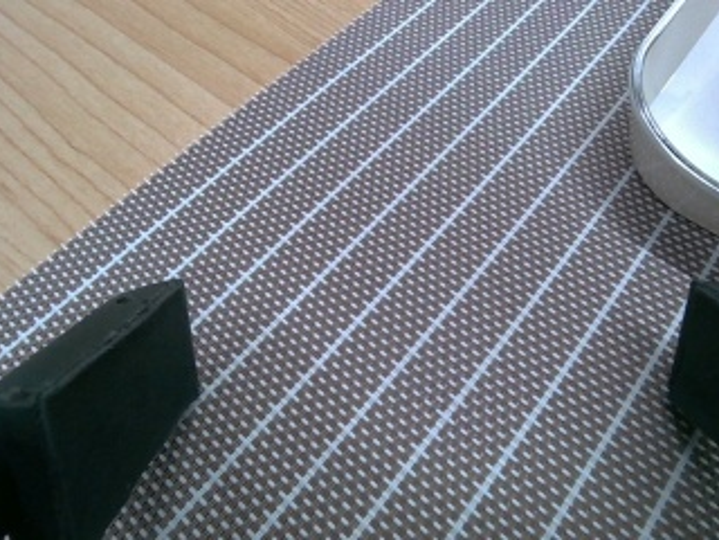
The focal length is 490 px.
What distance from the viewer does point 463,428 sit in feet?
0.297

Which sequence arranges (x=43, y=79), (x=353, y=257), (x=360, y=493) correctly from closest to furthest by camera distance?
(x=360, y=493) < (x=353, y=257) < (x=43, y=79)

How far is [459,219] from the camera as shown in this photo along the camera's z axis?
11.1cm

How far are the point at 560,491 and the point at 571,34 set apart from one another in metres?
0.123

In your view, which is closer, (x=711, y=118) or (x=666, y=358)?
(x=666, y=358)

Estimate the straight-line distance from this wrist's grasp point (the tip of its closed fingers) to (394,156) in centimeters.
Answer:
3.6

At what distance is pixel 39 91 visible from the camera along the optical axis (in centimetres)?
13.9

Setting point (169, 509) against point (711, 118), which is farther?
point (711, 118)

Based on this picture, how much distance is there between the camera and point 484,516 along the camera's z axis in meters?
0.084

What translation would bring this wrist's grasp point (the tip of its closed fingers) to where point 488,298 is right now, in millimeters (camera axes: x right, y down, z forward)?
(12, 0, -9)

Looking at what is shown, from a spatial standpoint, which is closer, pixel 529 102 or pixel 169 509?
pixel 169 509

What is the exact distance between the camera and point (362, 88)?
0.132 metres

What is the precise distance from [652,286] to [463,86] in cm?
7.0

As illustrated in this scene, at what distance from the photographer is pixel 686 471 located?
0.084 m

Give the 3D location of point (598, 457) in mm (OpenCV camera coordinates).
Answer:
(44, 34, 87)

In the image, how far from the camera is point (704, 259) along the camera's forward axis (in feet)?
0.337

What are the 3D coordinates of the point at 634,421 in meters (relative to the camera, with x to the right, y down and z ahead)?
(0.052, 0.029, 0.089)

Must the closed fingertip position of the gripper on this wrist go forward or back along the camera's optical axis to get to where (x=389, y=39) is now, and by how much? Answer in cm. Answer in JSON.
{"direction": "forward", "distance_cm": 2.9}

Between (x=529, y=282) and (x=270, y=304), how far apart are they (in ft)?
0.182

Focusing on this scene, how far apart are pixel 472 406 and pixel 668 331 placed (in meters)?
0.044

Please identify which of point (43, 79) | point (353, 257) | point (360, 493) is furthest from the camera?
point (43, 79)

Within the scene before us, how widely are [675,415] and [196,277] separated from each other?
101 mm

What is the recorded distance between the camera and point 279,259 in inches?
4.32

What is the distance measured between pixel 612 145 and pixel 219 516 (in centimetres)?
12.0

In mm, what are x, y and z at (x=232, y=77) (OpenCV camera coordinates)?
(-35, -53, 137)

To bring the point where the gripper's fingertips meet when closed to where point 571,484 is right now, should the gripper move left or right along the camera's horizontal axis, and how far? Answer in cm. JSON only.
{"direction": "right", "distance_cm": 2.3}

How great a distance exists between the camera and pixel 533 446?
0.088m
